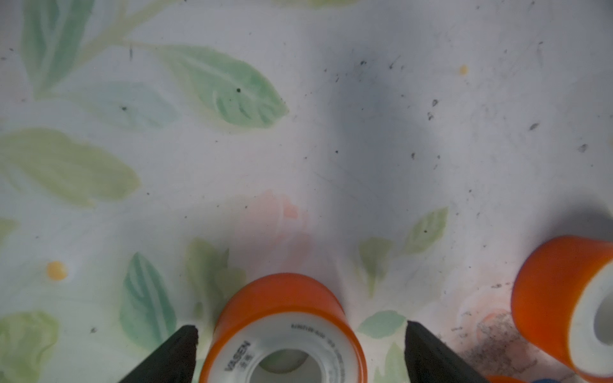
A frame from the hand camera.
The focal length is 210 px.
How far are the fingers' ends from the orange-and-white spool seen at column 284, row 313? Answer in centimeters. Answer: 1.5
